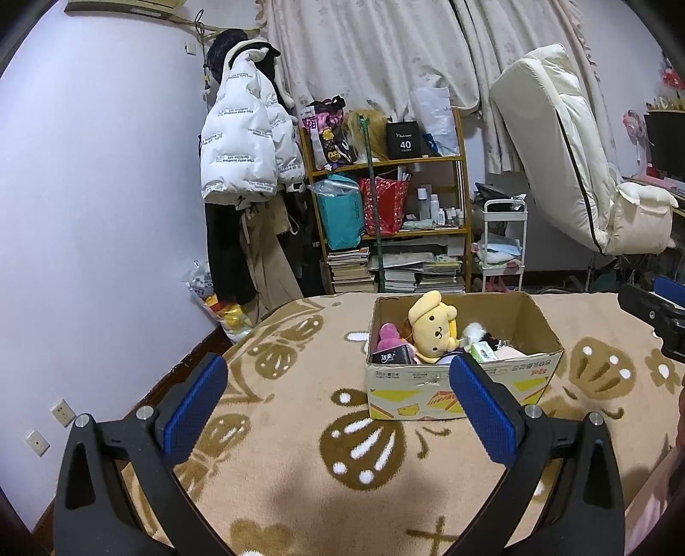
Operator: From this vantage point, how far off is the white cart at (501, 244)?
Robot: 98.7 cm
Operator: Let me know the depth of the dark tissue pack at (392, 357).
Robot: 30.9 cm
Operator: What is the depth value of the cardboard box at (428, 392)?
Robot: 27.0 cm
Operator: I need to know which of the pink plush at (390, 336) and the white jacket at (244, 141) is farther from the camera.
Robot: the white jacket
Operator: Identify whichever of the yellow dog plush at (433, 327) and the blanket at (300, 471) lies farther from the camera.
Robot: the yellow dog plush
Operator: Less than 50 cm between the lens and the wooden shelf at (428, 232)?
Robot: no
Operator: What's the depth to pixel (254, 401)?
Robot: 38.3 cm
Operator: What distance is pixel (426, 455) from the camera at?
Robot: 25.5 cm
